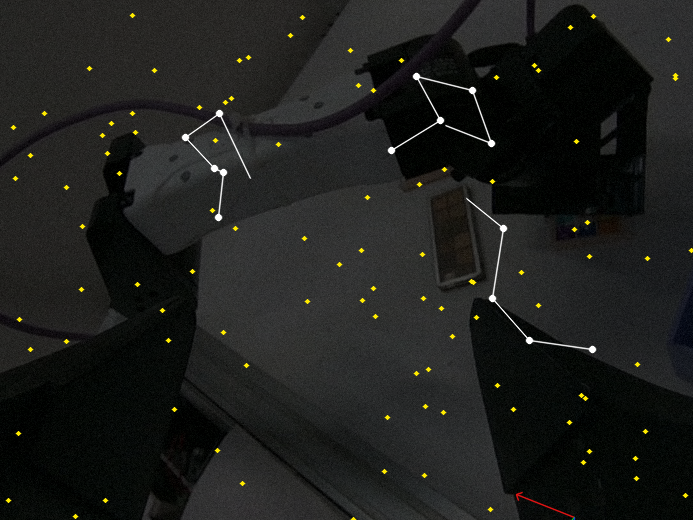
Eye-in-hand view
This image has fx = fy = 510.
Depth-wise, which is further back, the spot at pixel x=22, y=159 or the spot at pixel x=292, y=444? the spot at pixel x=22, y=159
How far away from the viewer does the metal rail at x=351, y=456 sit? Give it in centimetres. ~52.0 centimetres
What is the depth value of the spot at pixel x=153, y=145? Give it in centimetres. ~35.0 centimetres
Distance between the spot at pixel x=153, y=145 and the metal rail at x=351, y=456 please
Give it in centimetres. ~35.5 centimetres
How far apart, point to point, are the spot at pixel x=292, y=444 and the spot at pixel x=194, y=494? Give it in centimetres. ~13.3 centimetres
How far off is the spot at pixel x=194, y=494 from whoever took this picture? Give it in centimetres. ~58.6 centimetres
